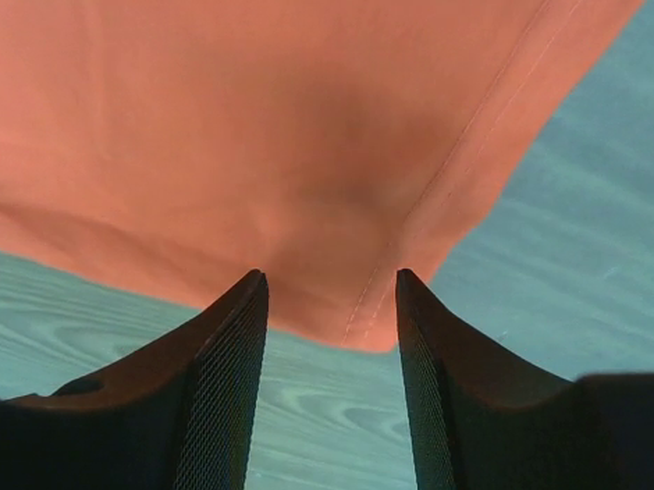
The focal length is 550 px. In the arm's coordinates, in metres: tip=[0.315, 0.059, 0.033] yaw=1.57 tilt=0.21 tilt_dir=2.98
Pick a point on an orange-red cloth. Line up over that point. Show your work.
Orange-red cloth: pixel (181, 80)
Going straight down, the gripper lands at: (329, 251)
Error right in the picture ≈ -0.031 m
Error up in the picture ≈ 0.055 m
Picture right, in the arm's axes = (cos(yaw), sin(yaw)) = (cos(1.57), sin(1.57)) = (0.001, 1.000)
Picture up, in the arm's axes = (-sin(yaw), cos(yaw)) = (-1.000, 0.001)
Move = error right × picture right + error up × picture up = -0.031 × (0.001, 1.000) + 0.055 × (-1.000, 0.001) = (-0.055, -0.031) m
Goal = tip + move = (0.315, 0.059) + (-0.055, -0.031) = (0.260, 0.028) m
Length of the move = √((-0.055)² + (-0.031)²) = 0.063 m
Lined up before the move (within 0.02 m)? 0.063 ≥ 0.02, so no
